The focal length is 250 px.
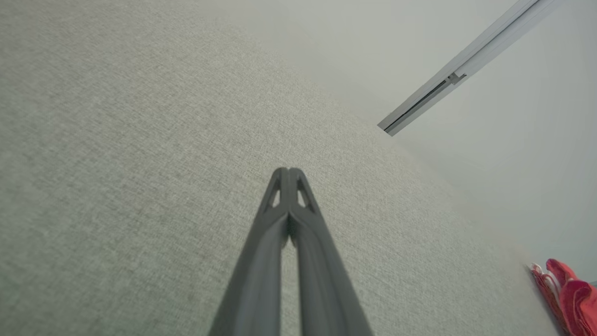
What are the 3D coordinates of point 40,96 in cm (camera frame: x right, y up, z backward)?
(-15.2, 4.2, -13.2)

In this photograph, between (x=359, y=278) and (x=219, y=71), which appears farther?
(x=219, y=71)

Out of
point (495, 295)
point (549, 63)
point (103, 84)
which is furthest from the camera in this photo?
point (549, 63)

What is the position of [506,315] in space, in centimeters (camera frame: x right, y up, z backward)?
(24.3, -17.3, -28.1)

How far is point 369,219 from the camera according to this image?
0.235 m

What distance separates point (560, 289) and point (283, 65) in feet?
1.900

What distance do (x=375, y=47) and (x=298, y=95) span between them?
433 mm

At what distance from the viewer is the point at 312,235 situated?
0.070 m

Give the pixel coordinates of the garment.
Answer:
(579, 305)

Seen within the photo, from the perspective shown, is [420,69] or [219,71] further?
[420,69]

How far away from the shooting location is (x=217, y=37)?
0.934 ft

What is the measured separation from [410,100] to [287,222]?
723 mm

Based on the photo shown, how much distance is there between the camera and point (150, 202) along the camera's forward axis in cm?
13.5

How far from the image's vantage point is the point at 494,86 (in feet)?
2.033

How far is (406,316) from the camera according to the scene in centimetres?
19.5

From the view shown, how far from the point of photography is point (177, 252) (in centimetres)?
13.0

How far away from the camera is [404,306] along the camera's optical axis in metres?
0.200

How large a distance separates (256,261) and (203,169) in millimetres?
118
